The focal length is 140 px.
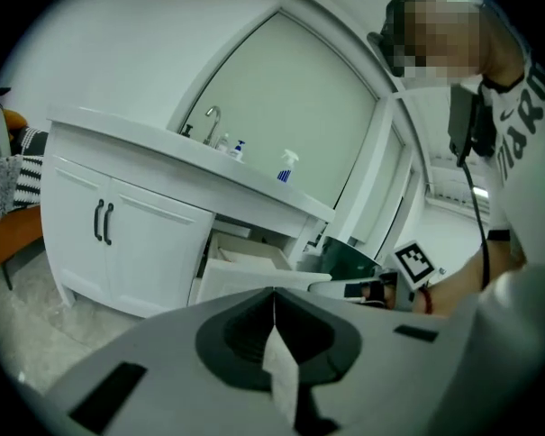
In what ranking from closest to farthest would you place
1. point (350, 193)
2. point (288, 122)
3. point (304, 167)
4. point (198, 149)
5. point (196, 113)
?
point (198, 149)
point (196, 113)
point (288, 122)
point (304, 167)
point (350, 193)

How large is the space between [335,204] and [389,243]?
5.966ft

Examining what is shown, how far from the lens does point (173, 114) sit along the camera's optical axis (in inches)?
21.30

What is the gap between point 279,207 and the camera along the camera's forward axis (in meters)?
0.397

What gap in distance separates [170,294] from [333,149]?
152.3 centimetres

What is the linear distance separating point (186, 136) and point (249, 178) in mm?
522

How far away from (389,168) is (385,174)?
0.164 m

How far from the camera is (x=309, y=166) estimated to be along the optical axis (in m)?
1.129

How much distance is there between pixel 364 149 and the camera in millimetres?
1264

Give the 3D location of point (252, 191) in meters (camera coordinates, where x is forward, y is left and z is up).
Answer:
(0.352, 0.052, 0.070)

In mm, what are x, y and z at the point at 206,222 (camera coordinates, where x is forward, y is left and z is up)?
(334, 170, -12)

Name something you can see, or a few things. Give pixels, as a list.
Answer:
- double doors (123, 239)

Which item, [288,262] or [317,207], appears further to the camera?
[288,262]

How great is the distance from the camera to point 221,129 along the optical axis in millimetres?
799

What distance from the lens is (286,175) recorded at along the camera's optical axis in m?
0.682

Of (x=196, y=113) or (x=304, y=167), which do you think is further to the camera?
(x=304, y=167)

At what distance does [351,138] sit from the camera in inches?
47.57

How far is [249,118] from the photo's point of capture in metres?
0.841
